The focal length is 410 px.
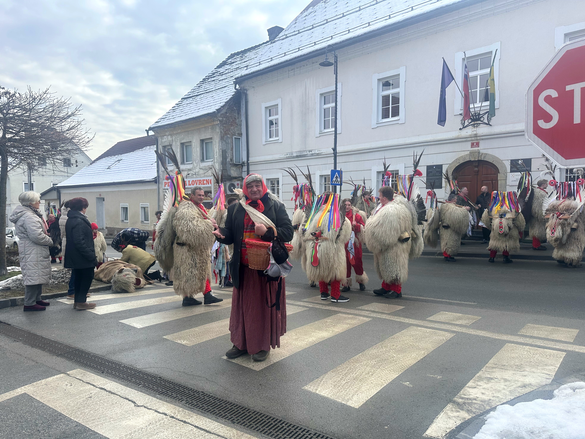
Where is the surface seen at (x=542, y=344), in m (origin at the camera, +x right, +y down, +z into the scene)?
(2.73, 1.36, 4.52)

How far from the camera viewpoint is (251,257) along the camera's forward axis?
407cm

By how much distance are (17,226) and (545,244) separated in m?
13.7

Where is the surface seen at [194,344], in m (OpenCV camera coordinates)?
(-1.13, 1.44, 4.74)

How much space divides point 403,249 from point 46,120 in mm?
7640

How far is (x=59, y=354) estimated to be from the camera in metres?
4.46

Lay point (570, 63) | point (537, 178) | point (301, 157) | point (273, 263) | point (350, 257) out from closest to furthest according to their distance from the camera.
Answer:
point (570, 63), point (273, 263), point (350, 257), point (537, 178), point (301, 157)

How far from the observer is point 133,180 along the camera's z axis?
88.2 ft

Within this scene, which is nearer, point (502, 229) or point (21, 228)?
point (21, 228)

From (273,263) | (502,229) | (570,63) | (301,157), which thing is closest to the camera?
(570,63)

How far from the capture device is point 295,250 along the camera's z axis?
7.65 m

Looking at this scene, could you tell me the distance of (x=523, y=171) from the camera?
41.4 feet

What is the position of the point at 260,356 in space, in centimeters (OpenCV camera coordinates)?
(-33, 139, 421)

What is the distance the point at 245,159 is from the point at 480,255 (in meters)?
13.7

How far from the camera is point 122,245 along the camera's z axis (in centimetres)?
993

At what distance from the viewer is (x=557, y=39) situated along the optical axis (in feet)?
39.4

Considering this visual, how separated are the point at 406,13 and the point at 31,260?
1477cm

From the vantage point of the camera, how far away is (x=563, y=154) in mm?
2271

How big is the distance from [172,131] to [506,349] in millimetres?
22944

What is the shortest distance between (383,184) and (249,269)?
38.2 ft

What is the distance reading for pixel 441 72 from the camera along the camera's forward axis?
14.4 m

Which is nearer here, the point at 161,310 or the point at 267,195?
the point at 267,195
